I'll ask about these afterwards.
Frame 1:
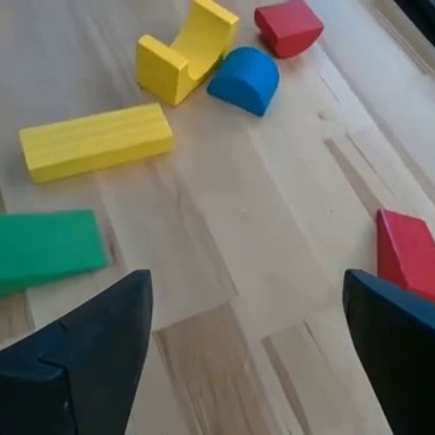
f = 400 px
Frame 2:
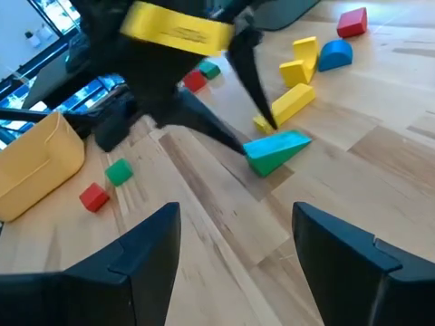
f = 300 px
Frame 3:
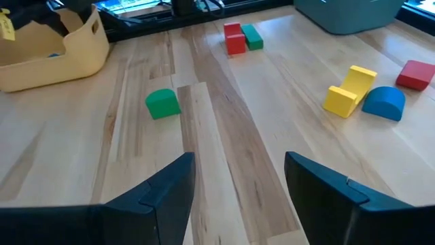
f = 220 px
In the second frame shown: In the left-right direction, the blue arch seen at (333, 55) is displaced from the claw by 5 inches to the right.
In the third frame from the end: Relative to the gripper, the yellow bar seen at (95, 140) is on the left.
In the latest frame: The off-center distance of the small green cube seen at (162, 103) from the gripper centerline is 3 inches to the left.
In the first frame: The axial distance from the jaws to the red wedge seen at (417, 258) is 3 inches.
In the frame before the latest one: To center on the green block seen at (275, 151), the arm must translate right.
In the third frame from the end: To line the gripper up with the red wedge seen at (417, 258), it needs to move 4 inches to the right.
